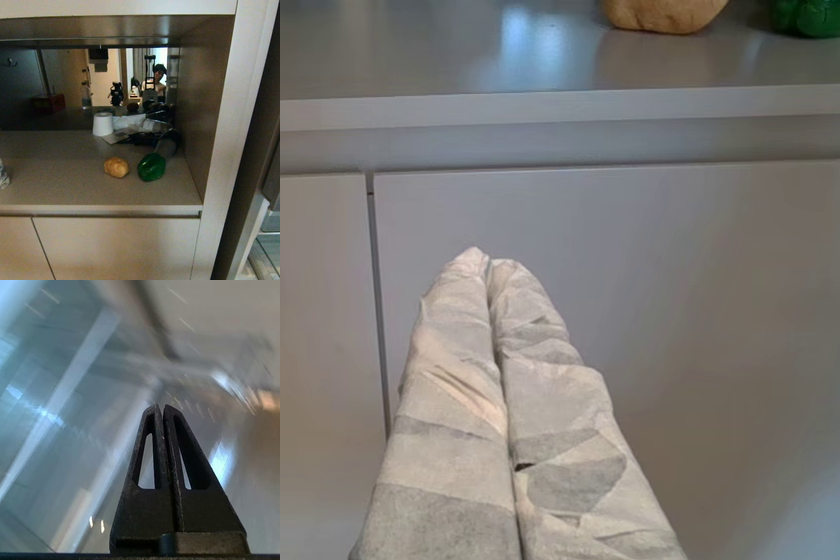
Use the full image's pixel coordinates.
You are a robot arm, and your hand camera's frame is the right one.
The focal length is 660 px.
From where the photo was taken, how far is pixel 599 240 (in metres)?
0.427

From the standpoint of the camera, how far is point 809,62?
17.63 inches

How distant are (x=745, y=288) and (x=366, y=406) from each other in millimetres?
279

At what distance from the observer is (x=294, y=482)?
50.6 centimetres

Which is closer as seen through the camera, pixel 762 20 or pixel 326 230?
pixel 326 230

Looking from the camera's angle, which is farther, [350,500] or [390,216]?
[350,500]

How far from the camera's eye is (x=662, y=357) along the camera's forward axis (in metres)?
0.496

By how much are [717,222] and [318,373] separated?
0.937 feet

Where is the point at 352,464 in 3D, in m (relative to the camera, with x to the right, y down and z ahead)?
(-0.167, 0.149, 0.503)

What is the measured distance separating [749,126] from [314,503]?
436 mm

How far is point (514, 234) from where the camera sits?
0.411 meters

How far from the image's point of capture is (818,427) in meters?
0.574

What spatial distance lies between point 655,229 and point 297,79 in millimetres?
235

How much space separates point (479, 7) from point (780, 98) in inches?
10.69

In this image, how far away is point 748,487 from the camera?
610 mm

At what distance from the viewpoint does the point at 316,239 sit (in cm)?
38.5

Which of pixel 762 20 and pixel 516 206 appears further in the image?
pixel 762 20

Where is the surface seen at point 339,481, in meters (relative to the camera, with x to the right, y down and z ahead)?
(-0.182, 0.168, 0.514)

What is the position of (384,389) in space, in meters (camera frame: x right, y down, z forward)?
(-0.128, 0.080, 0.463)

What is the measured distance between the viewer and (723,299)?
47.4cm

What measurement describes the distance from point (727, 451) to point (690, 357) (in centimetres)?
12.1
